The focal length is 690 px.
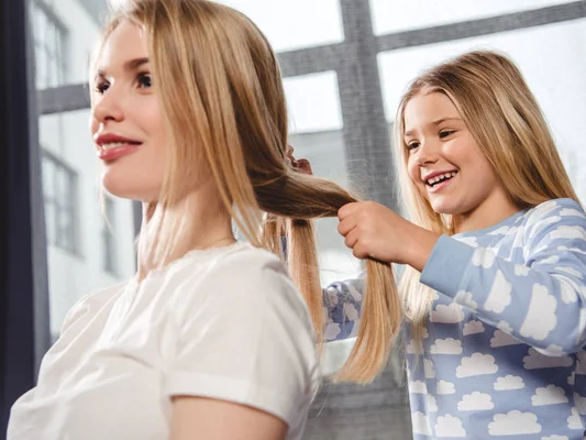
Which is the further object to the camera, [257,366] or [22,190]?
[22,190]

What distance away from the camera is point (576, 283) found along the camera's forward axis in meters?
0.83

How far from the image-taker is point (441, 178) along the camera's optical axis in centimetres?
113

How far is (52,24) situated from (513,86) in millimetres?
1136

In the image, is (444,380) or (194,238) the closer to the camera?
(194,238)

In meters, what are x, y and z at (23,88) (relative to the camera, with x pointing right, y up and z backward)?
(-0.62, 0.30, -1.60)

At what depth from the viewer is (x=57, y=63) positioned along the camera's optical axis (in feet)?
5.52

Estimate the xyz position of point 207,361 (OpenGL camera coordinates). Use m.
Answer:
(-0.06, -0.11, -0.51)

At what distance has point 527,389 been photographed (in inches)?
39.0

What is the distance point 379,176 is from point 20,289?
829 mm

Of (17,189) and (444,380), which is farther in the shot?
(17,189)

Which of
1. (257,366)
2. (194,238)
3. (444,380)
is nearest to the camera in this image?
(257,366)

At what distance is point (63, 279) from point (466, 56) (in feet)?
3.32

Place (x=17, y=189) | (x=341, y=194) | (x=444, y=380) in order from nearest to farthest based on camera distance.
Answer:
(x=341, y=194), (x=444, y=380), (x=17, y=189)

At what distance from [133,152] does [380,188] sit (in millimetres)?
898

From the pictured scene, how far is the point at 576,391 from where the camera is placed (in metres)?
1.02

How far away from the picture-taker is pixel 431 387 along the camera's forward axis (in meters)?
1.09

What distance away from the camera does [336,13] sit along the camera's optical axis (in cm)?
161

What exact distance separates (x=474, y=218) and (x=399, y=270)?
295mm

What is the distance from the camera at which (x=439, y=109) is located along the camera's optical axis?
1.14m

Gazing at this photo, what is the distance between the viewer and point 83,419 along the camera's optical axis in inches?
22.0

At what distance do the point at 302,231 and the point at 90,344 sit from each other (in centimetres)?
31

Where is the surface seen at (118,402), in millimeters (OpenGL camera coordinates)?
(-140, -146, -553)
